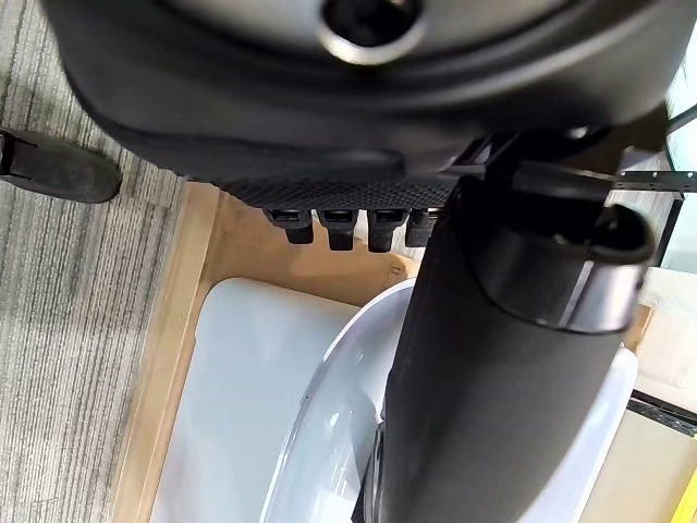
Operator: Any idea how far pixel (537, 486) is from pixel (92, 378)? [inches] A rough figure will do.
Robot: About 24 in.
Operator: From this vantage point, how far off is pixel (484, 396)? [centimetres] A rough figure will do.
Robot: Pixel (484, 396) sits about 7 cm away.
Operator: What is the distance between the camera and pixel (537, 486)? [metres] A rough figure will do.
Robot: 0.08 m, roughly.
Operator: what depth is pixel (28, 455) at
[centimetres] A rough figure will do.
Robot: Around 46 cm.
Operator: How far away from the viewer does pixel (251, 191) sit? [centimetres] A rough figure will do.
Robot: Pixel (251, 191) sits about 8 cm away.
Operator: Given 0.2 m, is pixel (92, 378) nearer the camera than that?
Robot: no
